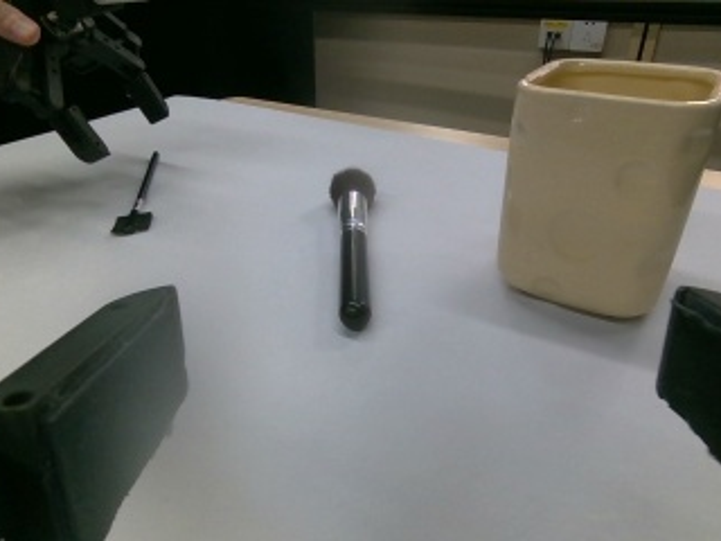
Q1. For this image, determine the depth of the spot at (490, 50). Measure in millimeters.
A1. 1458 millimeters.

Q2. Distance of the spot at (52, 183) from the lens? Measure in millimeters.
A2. 436 millimeters.

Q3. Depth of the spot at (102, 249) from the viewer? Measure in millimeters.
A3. 330 millimeters.

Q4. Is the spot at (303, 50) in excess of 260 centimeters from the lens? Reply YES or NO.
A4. NO.

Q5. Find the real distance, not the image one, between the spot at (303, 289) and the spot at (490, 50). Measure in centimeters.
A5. 142.1 centimeters.

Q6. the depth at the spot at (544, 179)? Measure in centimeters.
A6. 22.1 centimeters.

